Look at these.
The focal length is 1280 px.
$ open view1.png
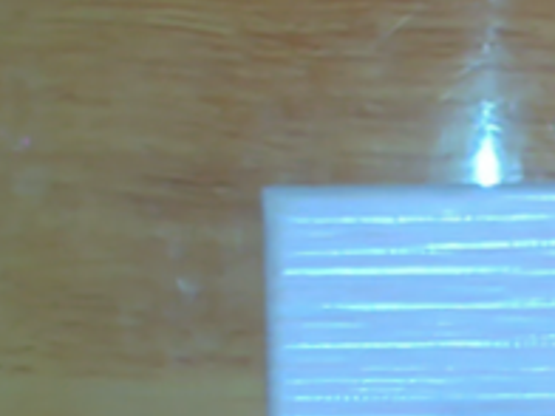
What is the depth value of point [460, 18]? approx. 29 centimeters
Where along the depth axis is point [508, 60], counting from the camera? approx. 29 centimeters
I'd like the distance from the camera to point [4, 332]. approx. 30 centimeters
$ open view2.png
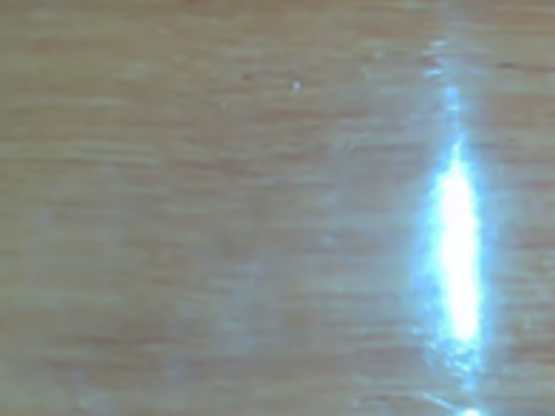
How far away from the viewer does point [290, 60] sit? approx. 26 centimeters
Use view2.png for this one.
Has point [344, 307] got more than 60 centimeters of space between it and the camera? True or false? false
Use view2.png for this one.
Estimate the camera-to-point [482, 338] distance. approx. 24 centimeters
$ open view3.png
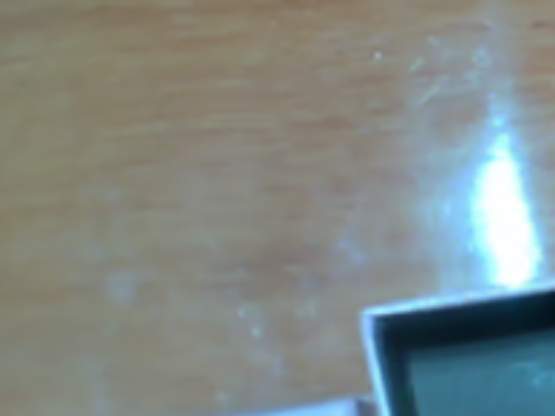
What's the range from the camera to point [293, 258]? approx. 33 centimeters
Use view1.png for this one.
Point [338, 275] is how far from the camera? approx. 29 centimeters
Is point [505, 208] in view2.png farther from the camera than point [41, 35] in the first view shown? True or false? false
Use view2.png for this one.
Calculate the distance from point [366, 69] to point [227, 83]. approx. 3 centimeters
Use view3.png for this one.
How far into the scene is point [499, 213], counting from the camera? approx. 32 centimeters
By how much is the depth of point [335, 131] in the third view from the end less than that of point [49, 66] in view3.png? 4 centimeters
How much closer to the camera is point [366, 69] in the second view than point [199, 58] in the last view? 8 centimeters
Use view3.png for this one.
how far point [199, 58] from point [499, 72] approx. 8 centimeters
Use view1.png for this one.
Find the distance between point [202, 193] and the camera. approx. 30 centimeters
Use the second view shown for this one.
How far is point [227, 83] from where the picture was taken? approx. 26 centimeters
